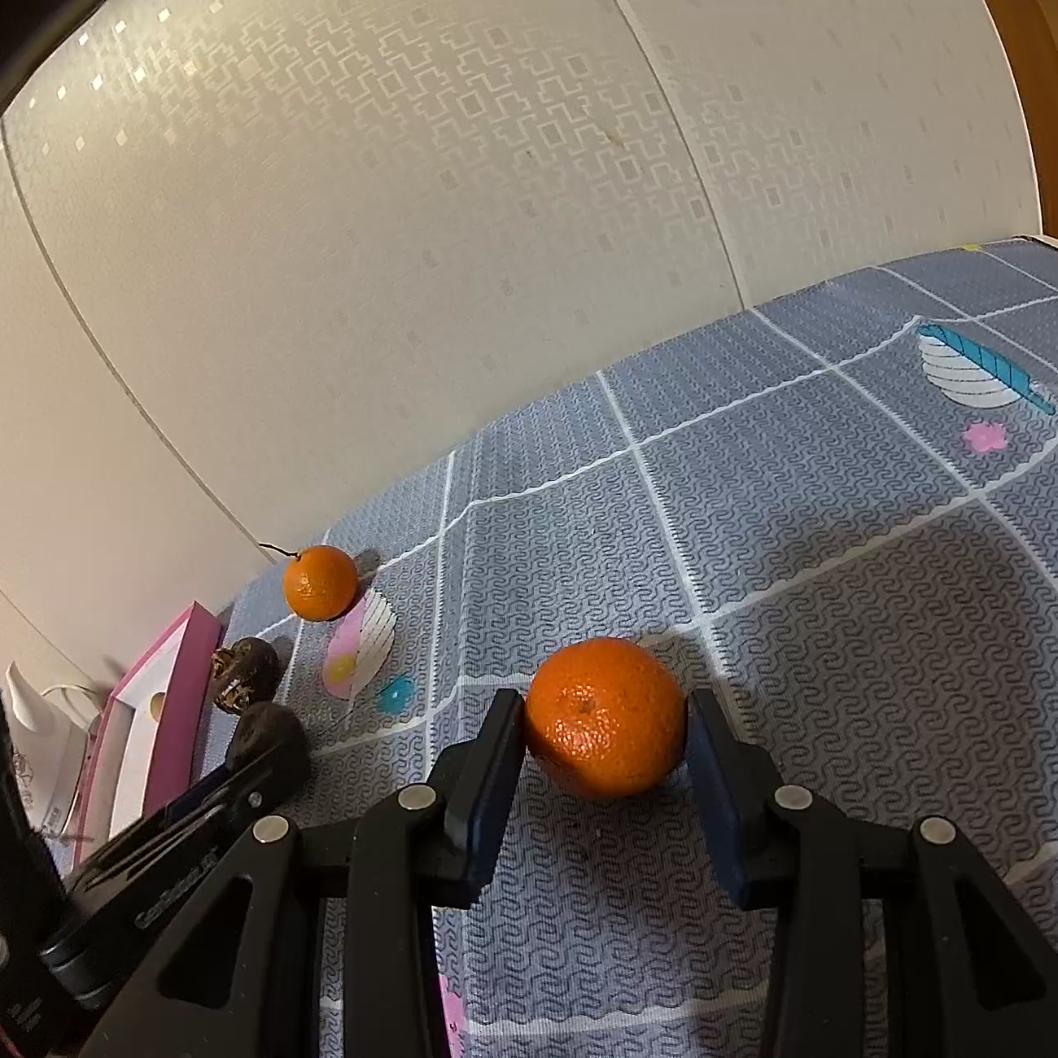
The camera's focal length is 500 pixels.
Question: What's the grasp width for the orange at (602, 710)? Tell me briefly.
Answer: Around 3.6 cm across.

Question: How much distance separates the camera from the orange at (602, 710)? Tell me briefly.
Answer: About 10.2 cm from the camera.

